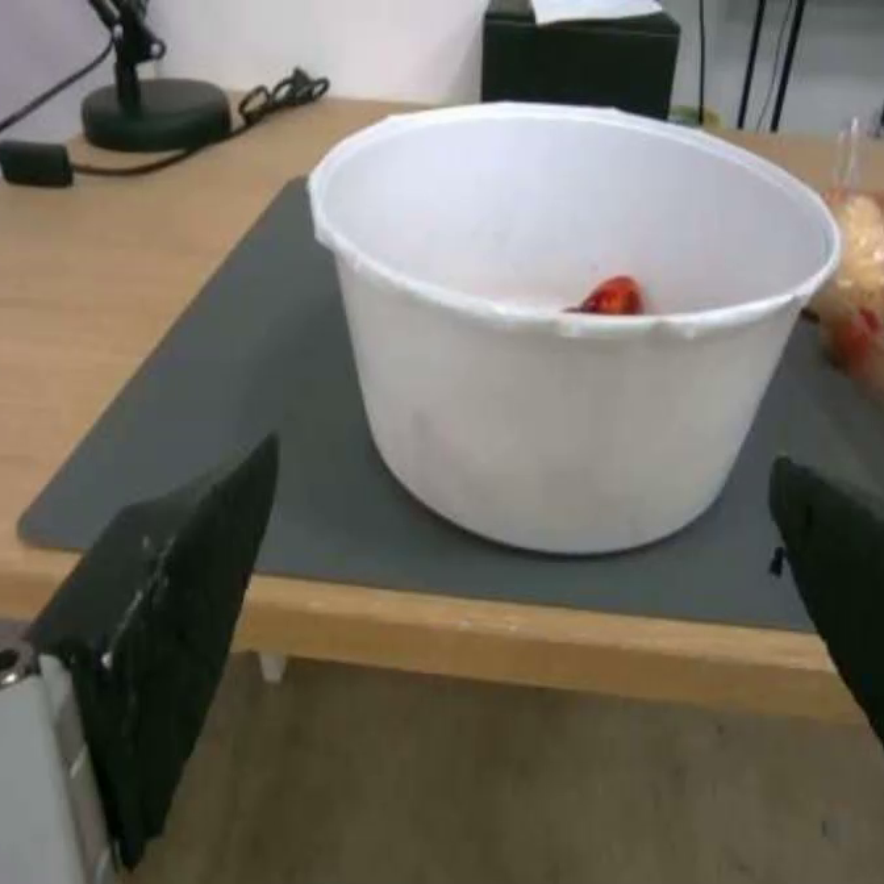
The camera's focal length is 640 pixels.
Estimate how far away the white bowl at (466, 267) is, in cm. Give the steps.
Actual size ≈ 20.2 cm
Endpoints: (309, 187), (752, 415)
Apparent size = sqrt((752 - 309)^2 + (415 - 187)^2) = 498 px
Distance = focal length * actual size / apparent size = 640 * 20.2 / 498 = 26.0 cm
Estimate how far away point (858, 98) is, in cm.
281.2
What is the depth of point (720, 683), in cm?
25.6
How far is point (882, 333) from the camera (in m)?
0.382
